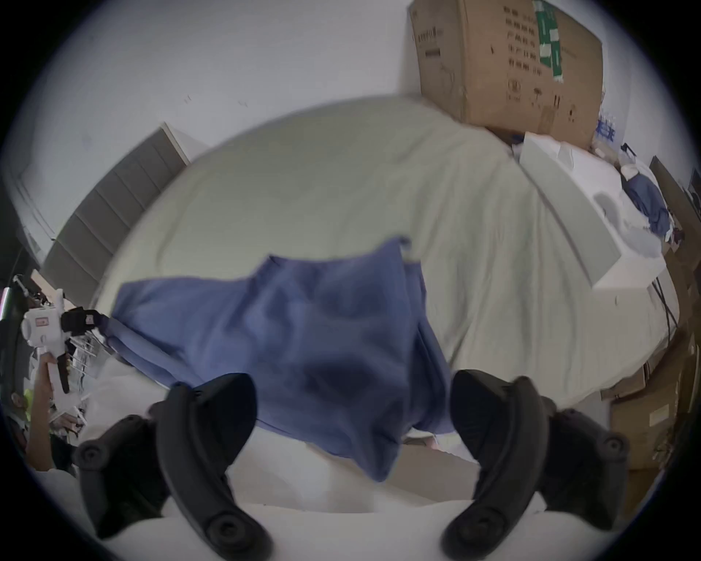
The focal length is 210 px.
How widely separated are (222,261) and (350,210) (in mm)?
193

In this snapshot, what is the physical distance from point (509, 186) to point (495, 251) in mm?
154

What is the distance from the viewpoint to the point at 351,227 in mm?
240

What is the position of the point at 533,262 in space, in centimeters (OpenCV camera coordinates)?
(19.8, -1.9, 16.7)

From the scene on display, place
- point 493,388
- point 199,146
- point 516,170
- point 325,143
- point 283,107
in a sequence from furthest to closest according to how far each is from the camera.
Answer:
1. point 199,146
2. point 283,107
3. point 325,143
4. point 516,170
5. point 493,388

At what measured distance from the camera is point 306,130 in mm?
532

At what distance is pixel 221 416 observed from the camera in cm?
7.2

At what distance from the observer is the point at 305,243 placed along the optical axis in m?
0.24

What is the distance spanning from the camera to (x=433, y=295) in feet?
0.57

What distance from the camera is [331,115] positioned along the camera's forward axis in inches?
23.56

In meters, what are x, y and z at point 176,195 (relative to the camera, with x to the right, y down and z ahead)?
(-0.672, -0.327, 0.573)

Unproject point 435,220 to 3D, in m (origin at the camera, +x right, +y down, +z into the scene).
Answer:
(0.099, -0.070, 0.220)

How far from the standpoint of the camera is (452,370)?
14.1 cm

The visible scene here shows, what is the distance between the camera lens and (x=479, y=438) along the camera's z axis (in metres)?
0.07

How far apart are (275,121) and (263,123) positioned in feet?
0.55

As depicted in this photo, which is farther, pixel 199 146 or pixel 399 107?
pixel 199 146

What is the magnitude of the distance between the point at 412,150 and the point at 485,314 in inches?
12.44

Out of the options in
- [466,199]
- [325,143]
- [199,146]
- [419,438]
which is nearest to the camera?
[419,438]

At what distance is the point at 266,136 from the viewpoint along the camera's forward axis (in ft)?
2.05

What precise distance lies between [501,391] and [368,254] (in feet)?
0.55

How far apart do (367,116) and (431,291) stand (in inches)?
24.24

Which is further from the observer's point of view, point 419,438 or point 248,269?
point 248,269

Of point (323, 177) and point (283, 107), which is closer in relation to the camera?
point (323, 177)
